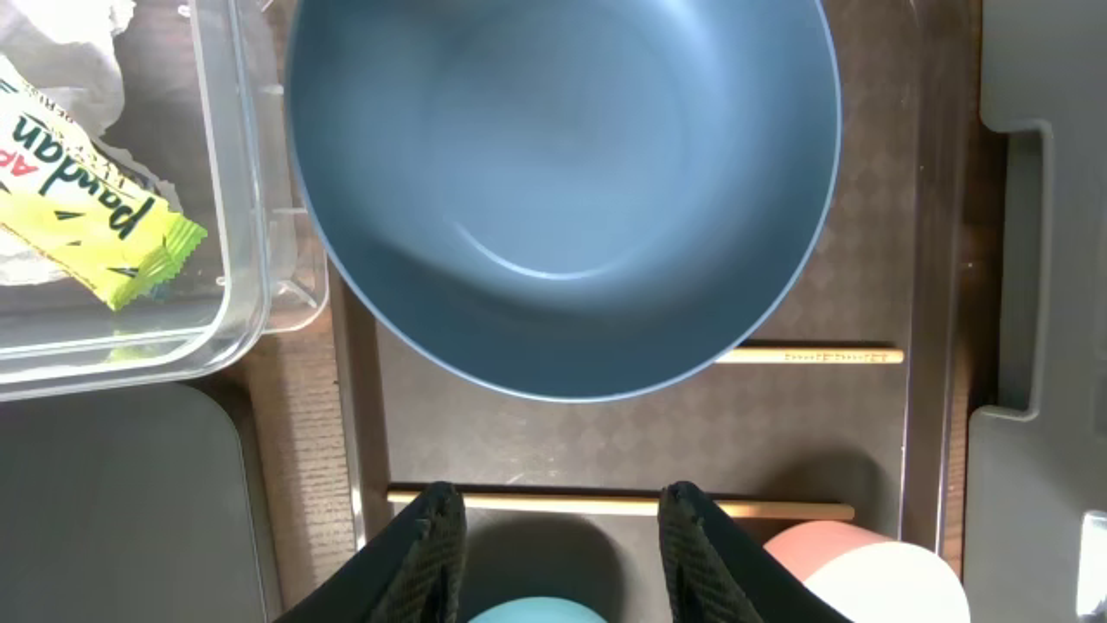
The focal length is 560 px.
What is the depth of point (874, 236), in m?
0.290
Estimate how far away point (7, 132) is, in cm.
16.9
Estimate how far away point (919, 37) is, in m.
0.282
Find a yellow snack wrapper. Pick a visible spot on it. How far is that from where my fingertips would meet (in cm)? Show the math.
Where the fingertips would meet: pixel (552, 511), depth ≈ 9.5 cm
Yellow snack wrapper: pixel (82, 210), depth ≈ 17.7 cm
Forward = object depth − fingertip depth = 17.7 − 9.5 = 8.2 cm
Right of the fingertips ≈ -15.1 cm
Down from the fingertips ≈ -6.6 cm
Straight-line distance = √(forward² + right² + down²) = √(8.2² + (-15.1)² + (-6.6)²) = 18.4 cm
